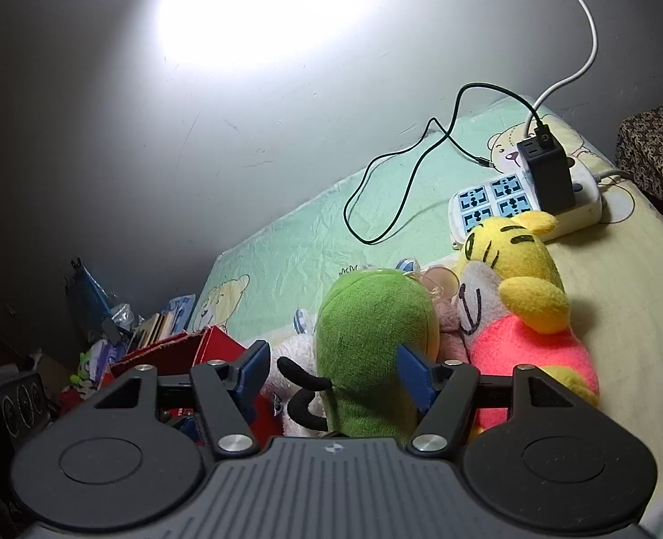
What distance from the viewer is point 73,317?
1.067 m

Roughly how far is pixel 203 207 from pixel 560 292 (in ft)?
2.336

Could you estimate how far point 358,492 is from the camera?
4.4 centimetres

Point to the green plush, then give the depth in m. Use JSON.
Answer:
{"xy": [371, 347], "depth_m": 0.171}

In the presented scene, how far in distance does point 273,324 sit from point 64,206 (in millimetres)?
782

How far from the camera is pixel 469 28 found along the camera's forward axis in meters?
0.426

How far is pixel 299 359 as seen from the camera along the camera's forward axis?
275 millimetres

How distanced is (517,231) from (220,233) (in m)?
0.685

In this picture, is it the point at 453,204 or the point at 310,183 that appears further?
the point at 310,183

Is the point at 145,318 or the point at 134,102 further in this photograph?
the point at 145,318

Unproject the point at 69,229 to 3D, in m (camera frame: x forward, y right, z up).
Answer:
(0.772, -0.791, 0.118)

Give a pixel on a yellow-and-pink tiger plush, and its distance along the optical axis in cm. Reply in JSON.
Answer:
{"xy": [527, 315], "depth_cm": 16.0}

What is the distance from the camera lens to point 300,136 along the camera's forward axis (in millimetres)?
595

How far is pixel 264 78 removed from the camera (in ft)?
1.710

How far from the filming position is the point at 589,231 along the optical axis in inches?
9.46

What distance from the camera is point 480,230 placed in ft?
0.711

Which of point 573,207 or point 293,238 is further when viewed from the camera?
point 293,238

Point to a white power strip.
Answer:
(527, 204)

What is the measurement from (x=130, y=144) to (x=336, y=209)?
48.8cm

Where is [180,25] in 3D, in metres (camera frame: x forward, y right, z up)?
(0.438, -0.278, 0.444)

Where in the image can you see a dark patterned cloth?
(655, 151)
